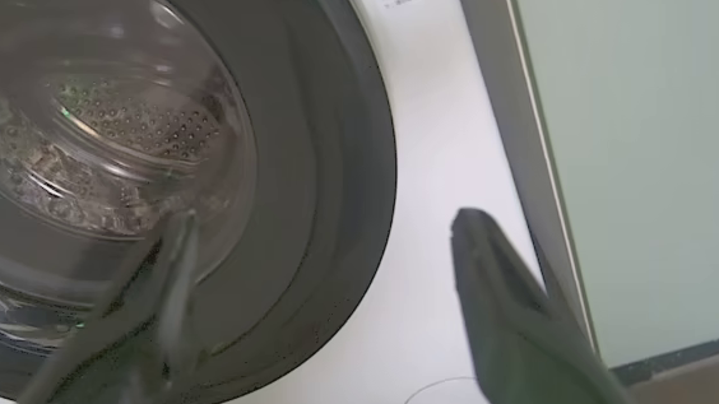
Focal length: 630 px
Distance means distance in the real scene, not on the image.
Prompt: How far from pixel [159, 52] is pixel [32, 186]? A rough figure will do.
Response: 17 centimeters.

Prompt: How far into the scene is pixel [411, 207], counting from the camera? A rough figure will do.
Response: 49 centimeters.

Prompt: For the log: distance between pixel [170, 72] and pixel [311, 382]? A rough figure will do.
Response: 32 centimeters.

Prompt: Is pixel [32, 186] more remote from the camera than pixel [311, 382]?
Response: No.

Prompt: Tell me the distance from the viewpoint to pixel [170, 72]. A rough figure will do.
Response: 43 centimeters.

